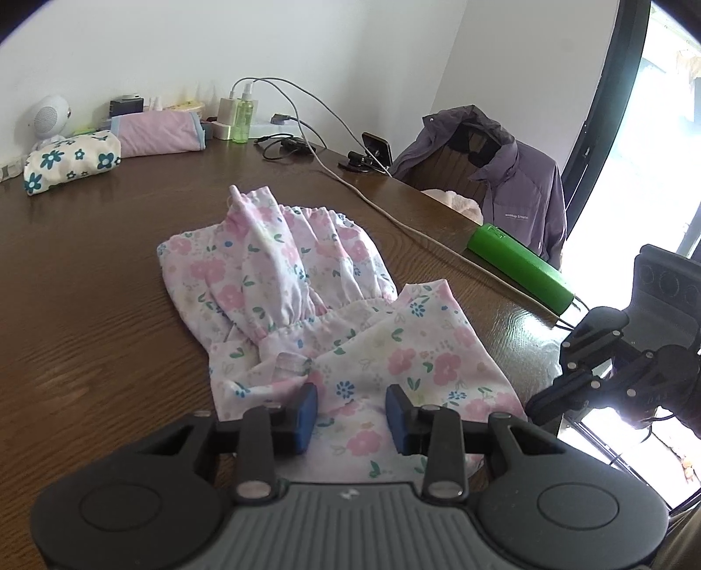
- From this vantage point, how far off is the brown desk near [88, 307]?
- 173 mm
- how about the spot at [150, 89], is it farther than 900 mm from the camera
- no
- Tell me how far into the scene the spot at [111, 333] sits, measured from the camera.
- 165 mm
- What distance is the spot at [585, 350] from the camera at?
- 202 mm
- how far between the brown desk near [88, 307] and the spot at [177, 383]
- 99 mm
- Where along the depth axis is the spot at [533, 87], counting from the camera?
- 844 mm
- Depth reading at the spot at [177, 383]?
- 158 mm
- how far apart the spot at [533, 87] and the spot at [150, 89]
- 1225 mm
